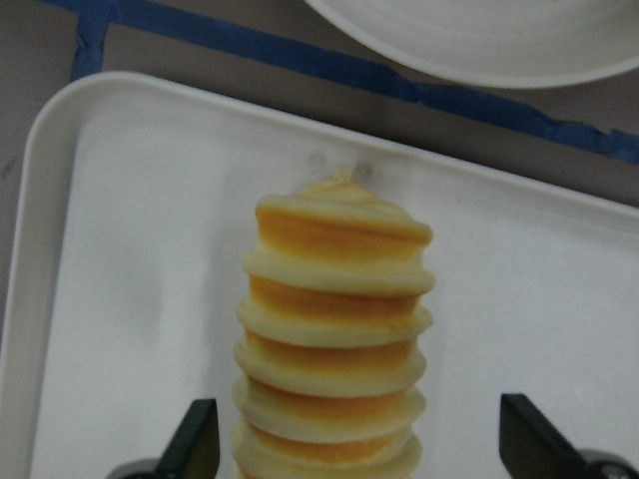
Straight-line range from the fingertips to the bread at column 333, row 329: 4 centimetres.
